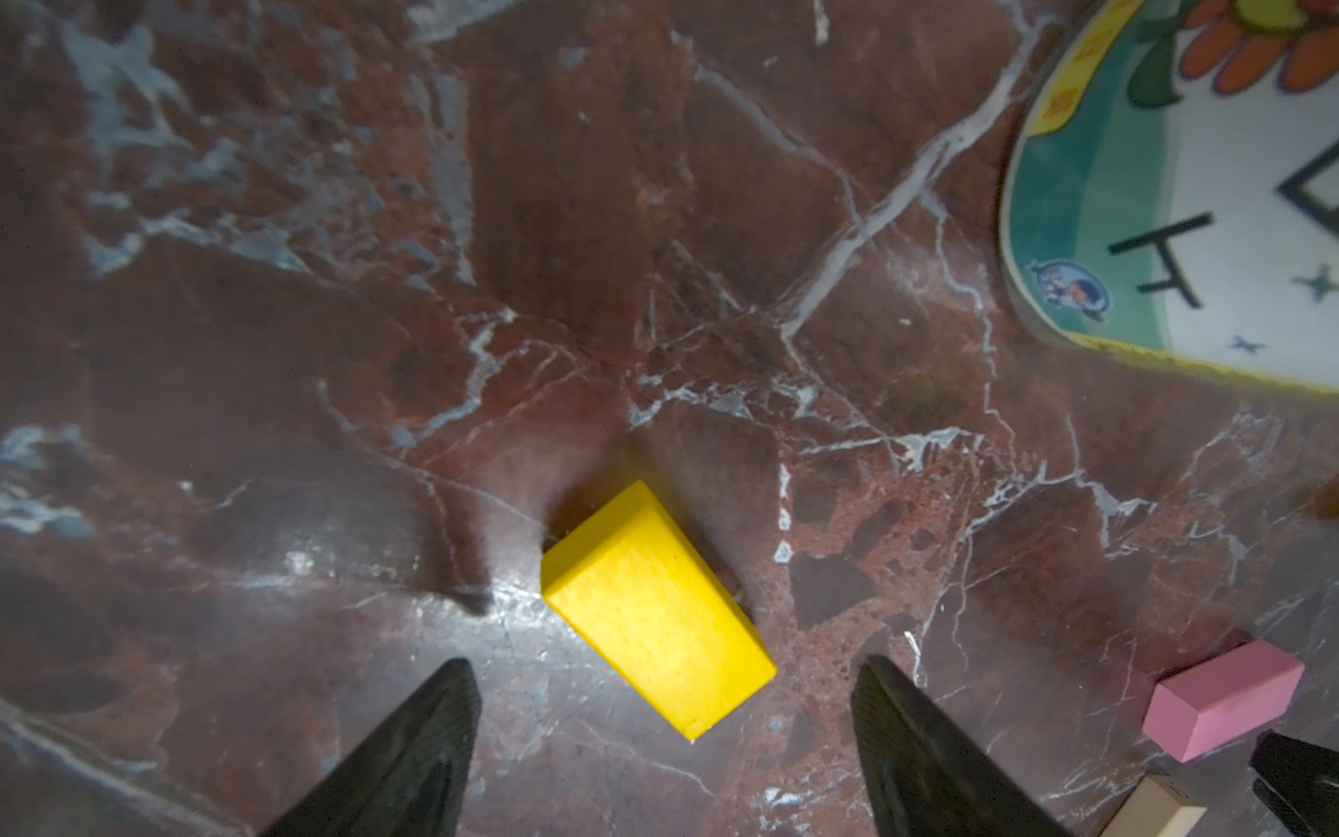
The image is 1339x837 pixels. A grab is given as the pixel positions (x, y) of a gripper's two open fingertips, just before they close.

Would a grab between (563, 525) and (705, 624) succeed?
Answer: No

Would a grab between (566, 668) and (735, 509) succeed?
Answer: Yes

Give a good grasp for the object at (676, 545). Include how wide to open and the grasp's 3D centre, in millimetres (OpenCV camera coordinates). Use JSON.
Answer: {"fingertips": [[577, 672], [748, 536]], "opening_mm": 53, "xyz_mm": [-1, 44, 117]}

